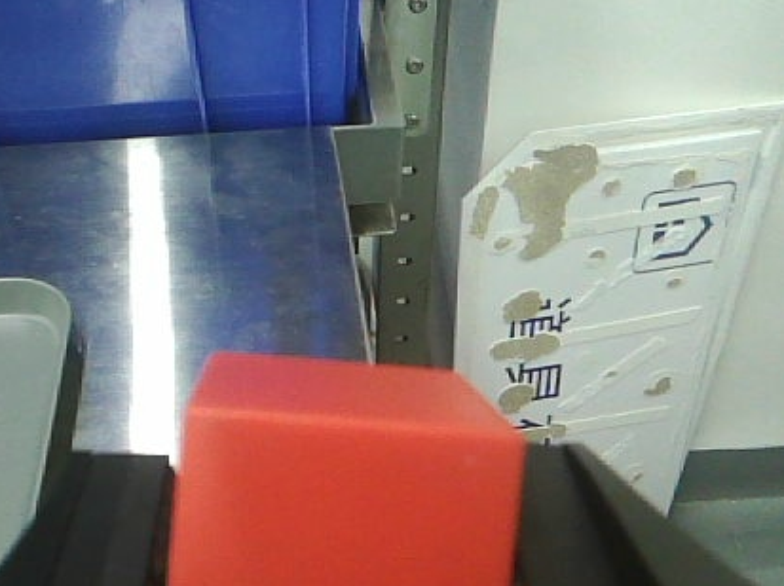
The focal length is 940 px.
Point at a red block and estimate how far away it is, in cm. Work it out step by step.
Location: (348, 501)
Endpoints: (171, 543), (511, 571)
Apparent span = sqrt((511 - 171)**2 + (571 - 543)**2) = 341 px
Physical span ~ 3.2 cm
Distance from the camera = focal length * physical span / apparent span = 940 * 3.2 / 341 = 8.8 cm
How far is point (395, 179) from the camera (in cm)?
64.3
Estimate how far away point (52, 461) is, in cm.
38.7
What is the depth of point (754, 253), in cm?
100.1
